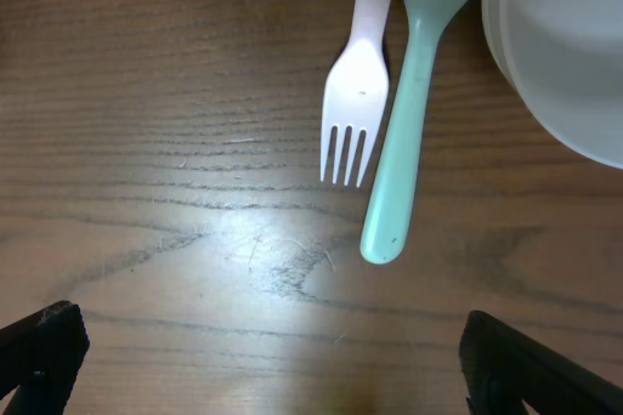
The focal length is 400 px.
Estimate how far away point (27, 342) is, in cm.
7.9
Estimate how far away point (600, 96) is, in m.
0.156
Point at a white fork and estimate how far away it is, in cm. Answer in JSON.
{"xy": [358, 77], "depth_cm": 15.7}
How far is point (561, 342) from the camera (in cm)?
20.4
